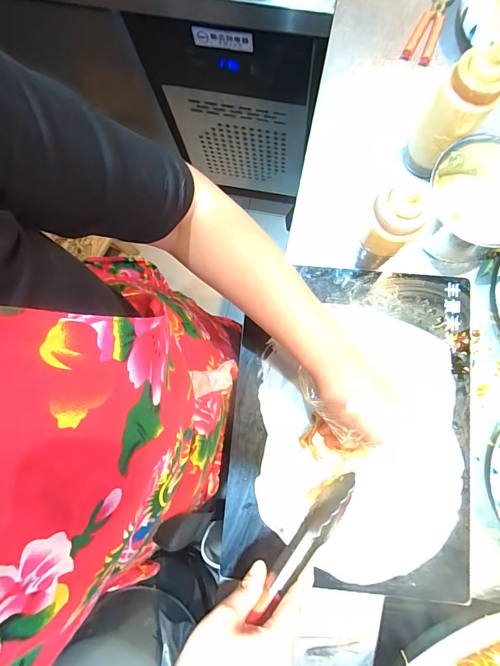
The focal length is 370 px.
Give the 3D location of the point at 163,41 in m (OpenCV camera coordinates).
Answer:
(-0.164, -0.559, 0.715)

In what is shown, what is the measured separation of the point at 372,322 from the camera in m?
0.490

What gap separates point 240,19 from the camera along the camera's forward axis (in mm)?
630

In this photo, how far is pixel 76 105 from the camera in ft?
0.731

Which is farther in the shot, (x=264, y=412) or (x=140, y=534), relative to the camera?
(x=264, y=412)

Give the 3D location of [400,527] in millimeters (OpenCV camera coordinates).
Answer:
(187, 239, 457)

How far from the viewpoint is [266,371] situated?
1.596 feet

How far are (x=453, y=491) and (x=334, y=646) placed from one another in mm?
241

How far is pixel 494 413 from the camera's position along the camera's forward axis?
0.487 metres

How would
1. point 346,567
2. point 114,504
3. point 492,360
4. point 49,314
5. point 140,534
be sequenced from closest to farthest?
point 49,314, point 114,504, point 140,534, point 346,567, point 492,360

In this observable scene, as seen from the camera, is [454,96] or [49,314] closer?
[49,314]

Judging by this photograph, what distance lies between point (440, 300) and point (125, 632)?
902mm

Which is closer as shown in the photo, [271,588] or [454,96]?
[271,588]

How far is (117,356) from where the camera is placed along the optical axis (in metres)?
0.210

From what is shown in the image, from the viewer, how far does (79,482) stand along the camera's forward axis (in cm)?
19.2

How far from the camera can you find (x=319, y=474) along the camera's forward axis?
457 millimetres

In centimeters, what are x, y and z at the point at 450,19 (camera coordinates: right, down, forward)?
(32.5, -50.8, 58.1)

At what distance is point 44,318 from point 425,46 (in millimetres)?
690

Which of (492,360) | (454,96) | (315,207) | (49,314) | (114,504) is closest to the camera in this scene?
(49,314)

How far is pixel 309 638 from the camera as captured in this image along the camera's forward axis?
0.463 m

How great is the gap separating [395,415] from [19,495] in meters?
0.417

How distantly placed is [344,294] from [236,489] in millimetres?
288

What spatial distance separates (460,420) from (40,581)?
18.17 inches
